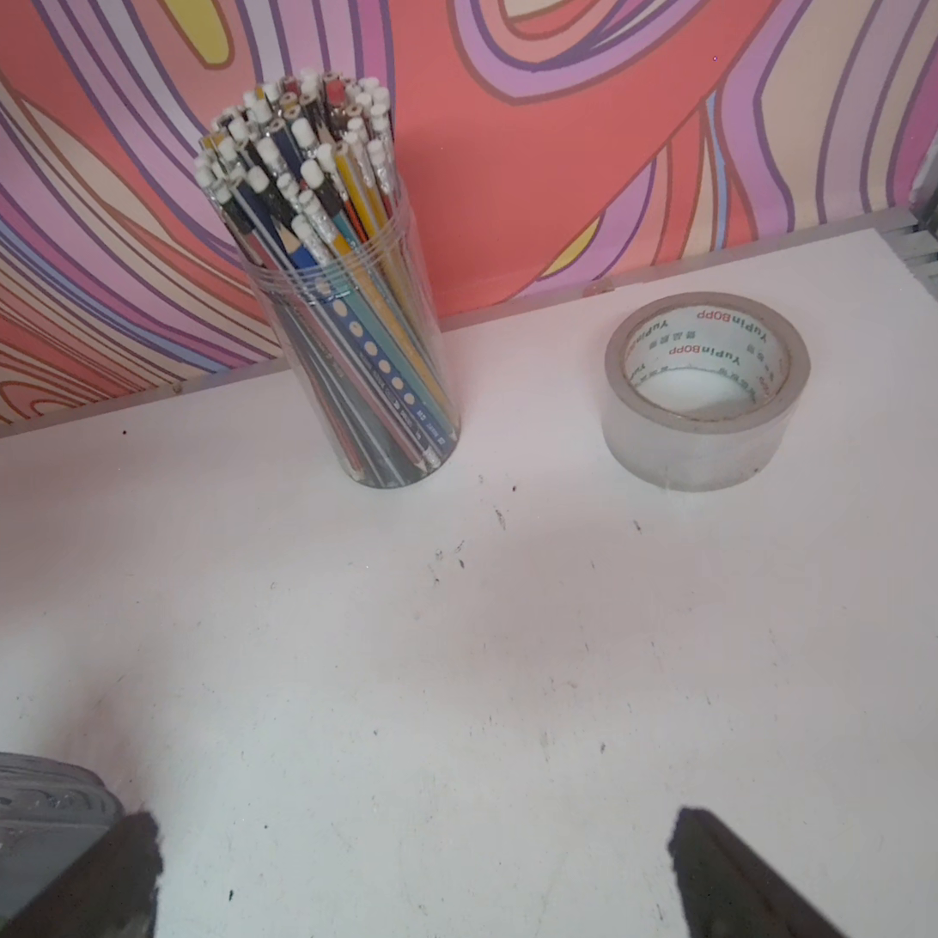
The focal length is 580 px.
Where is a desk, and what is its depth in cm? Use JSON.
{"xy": [427, 670], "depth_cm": 30.0}
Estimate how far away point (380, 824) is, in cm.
26.7
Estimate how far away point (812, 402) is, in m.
0.331
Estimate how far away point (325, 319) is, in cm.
27.1
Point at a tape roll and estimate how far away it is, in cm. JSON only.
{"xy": [695, 447], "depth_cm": 29.3}
